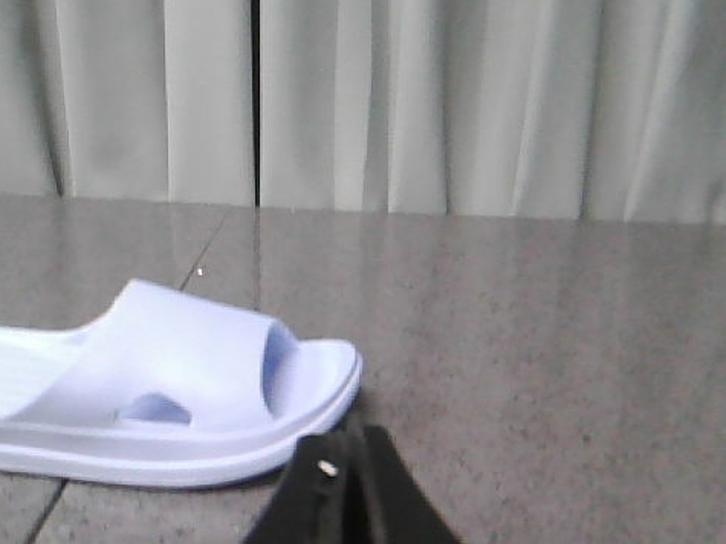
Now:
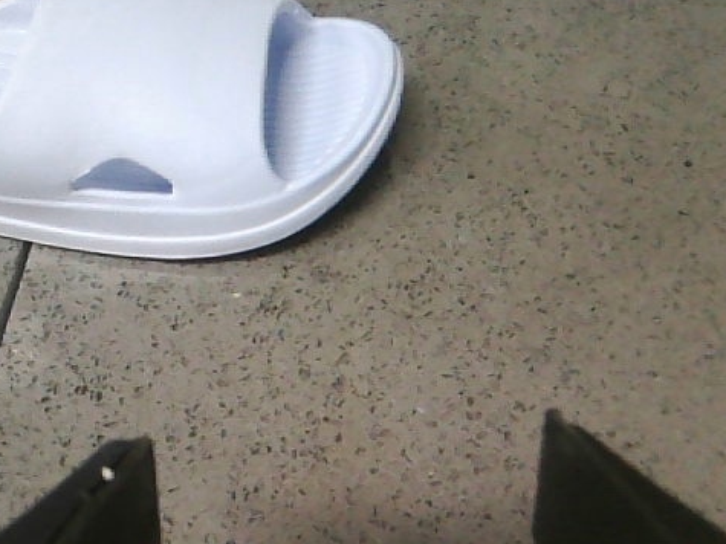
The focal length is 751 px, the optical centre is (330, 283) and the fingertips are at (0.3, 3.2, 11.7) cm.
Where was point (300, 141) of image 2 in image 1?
[287, 400]
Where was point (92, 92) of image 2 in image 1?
[143, 351]
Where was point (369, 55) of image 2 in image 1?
[337, 356]
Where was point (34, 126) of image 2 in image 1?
[98, 369]
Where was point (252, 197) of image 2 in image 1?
[251, 426]
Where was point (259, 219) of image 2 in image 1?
[255, 444]
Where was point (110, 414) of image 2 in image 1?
out of view
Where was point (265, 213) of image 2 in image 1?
[259, 440]
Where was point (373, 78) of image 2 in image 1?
[340, 365]
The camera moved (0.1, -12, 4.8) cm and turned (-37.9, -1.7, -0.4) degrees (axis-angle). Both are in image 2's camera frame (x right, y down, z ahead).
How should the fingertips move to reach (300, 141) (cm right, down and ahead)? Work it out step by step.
Same point in image 1: (287, 400)
Lens distortion: small
Corrected for the turn = (287, 400) rotated by (37.9, 1.7, 0.4) degrees = (307, -134)
Disparity in y = -134 - 141 = -275 px
Pixels from centre = -134 - 283 = -417 px
Depth = (focal length × move down - pixels from centre × move ahead) / disparity = (751 × (-12) - (-417) × 4.8) / (-275) = (-9012 - (-2001.6)) / (-275) = -7010.4 / (-275) = 25.5 cm
Right of the camera = (x - centre x) × depth / focal length = (300 - 330) × 25.5 / 751 = -1.0 cm
Down from the camera = (y - centre y) × depth / focal length = (141 - 283) × 25.5 / 751 = -4.8 cm
Offset = (right, down, depth) - fingertips = (-1.0, -4.8, 25.5) - (0.3, 3.2, 11.7) = (-1.3, -8.0, 13.8) cm
Between the fingers? no
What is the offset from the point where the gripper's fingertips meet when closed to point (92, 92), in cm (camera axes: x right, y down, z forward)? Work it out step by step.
Same point in image 1: (143, 351)
Lens distortion: small
Corrected for the turn = (143, 351) rotated by (37.9, 1.7, 0.4) degrees = (137, -200)
Disparity in y = -200 - 92 = -292 px
Pixels from centre = -200 - 283 = -483 px
Depth = (focal length × move down - pixels from centre × move ahead) / disparity = (751 × (-12) - (-483) × 4.8) / (-292) = (-9012 - (-2318.4)) / (-292) = -6693.6 / (-292) = 22.9 cm
Right of the camera = (x - centre x) × depth / focal length = (92 - 330) × 22.9 / 751 = -7.3 cm
Down from the camera = (y - centre y) × depth / focal length = (92 - 283) × 22.9 / 751 = -5.8 cm
Offset = (right, down, depth) - fingertips = (-7.3, -5.8, 22.9) - (0.3, 3.2, 11.7) = (-7.6, -9.0, 11.2) cm
Between the fingers? no
